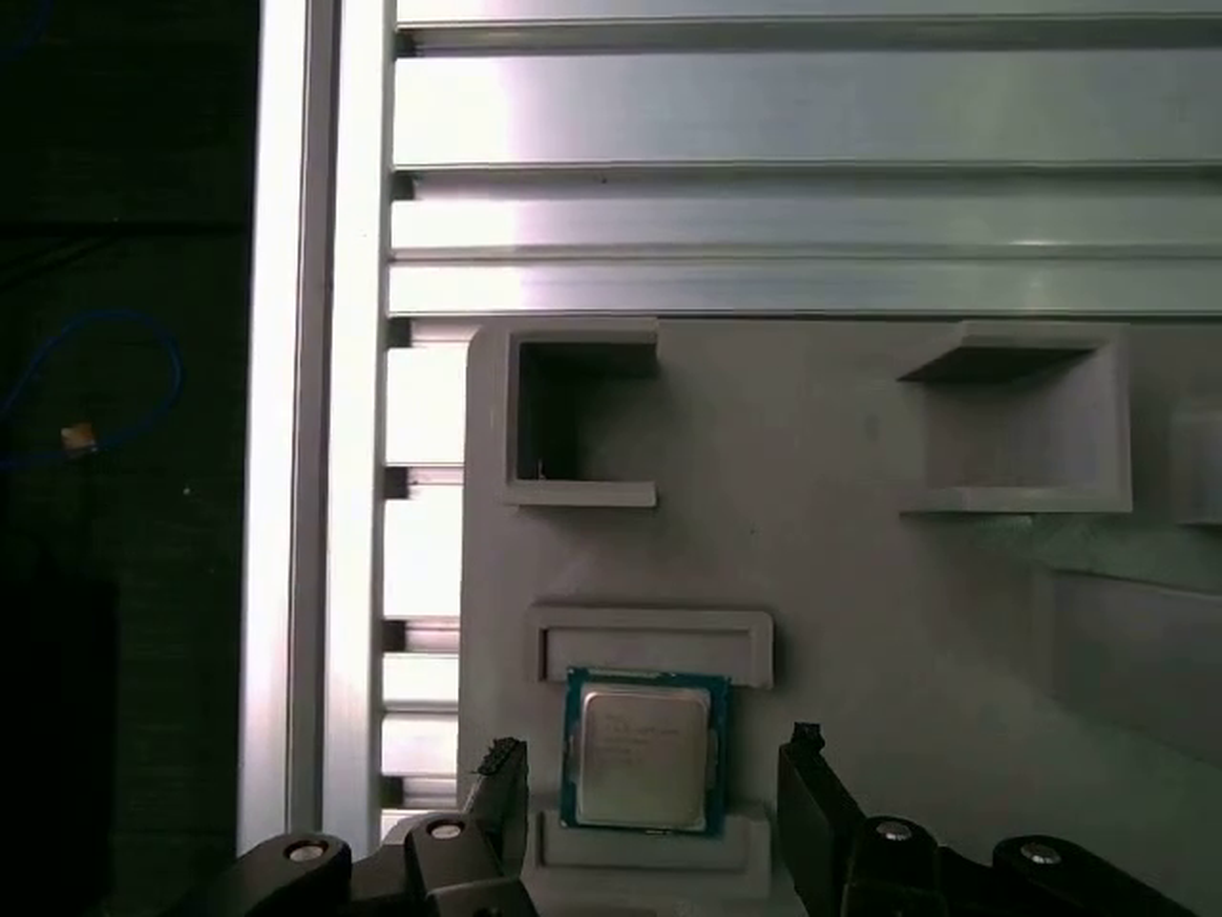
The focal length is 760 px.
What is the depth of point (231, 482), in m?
1.078
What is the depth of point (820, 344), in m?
0.191
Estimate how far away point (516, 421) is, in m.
0.155
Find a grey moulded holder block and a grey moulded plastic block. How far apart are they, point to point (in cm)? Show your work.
Grey moulded holder block: at (1024, 400), depth: about 17.6 cm
Grey moulded plastic block: at (701, 640), depth: about 17.8 cm
Gap in the image plane: about 9.4 cm
Depth gap = 17.8 - 17.6 = 0.2 cm
Straight-line distance = sqrt(gap in the image plane^2 + depth gap^2) = sqrt(9.4^2 + 0.2^2) = 9.4 cm
